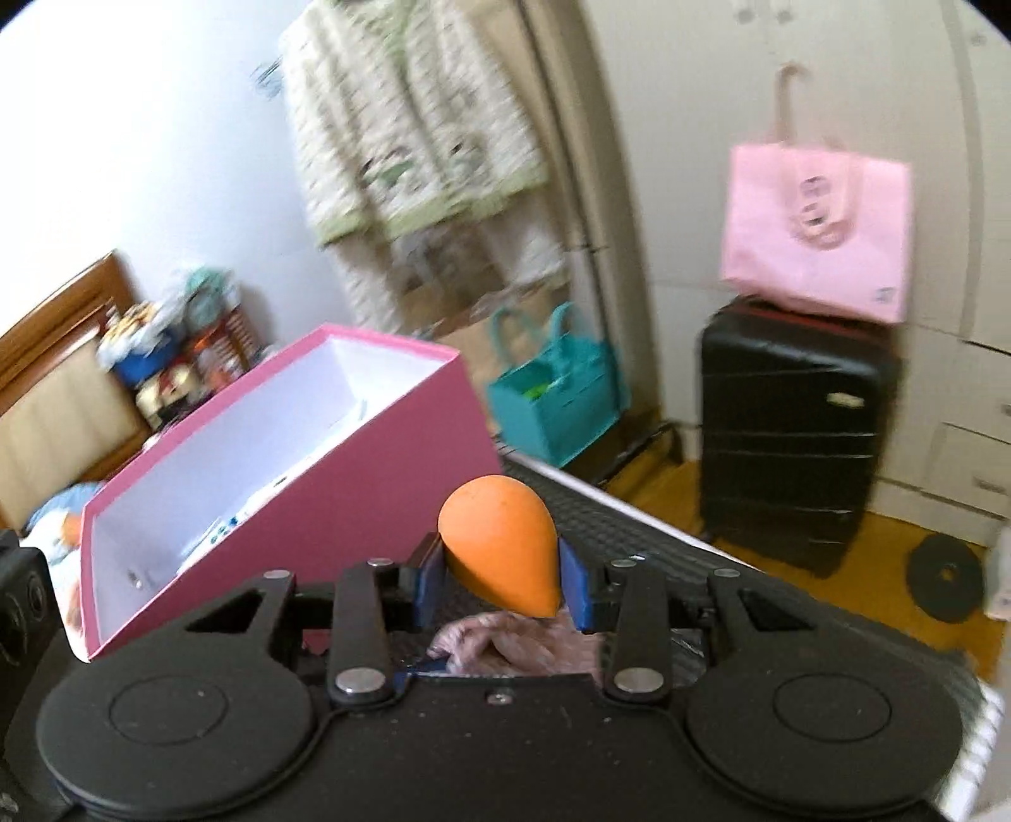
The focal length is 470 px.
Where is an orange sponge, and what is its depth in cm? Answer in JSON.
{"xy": [500, 544], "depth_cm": 12.9}
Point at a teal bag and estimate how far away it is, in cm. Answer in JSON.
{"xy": [556, 392], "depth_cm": 99.8}
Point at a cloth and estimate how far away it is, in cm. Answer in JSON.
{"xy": [506, 639], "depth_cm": 17.0}
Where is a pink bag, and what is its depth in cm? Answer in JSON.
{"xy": [816, 228], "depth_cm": 54.4}
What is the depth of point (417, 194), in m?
0.890
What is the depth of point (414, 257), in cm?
147.9
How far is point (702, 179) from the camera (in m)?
0.726
